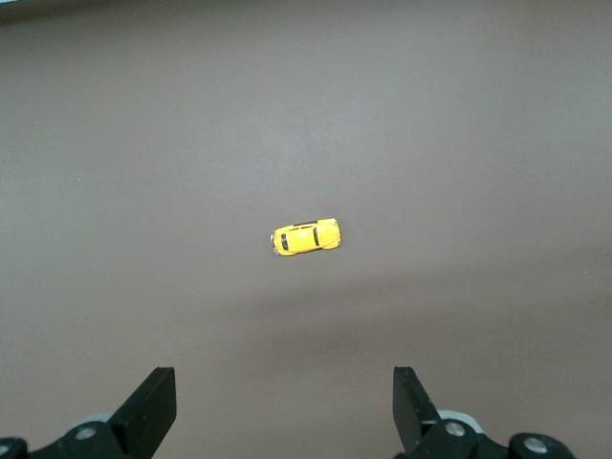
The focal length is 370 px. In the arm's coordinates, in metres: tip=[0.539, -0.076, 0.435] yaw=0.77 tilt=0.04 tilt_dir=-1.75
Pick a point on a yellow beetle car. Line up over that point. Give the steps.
Yellow beetle car: pixel (319, 234)
Going straight down, the gripper lands at: (312, 243)
Gap right in the picture ~ 0.011 m
Gap up in the picture ~ 0.013 m
Picture right, in the arm's axes = (cos(yaw), sin(yaw)) = (cos(0.77), sin(0.77)) = (0.718, 0.696)
Picture up, in the arm's axes = (-sin(yaw), cos(yaw)) = (-0.696, 0.718)
Move = gap right * picture right + gap up * picture up = 0.011 * (0.718, 0.696) + 0.013 * (-0.696, 0.718) = (-0.001, 0.017) m
Target = tip + move = (0.539, -0.076) + (-0.001, 0.017) = (0.538, -0.059) m
Length of the move = sqrt((-0.001)**2 + 0.017**2) = 0.017 m
Lined up already (within 0.02 m)? 0.017 < 0.02, so yes
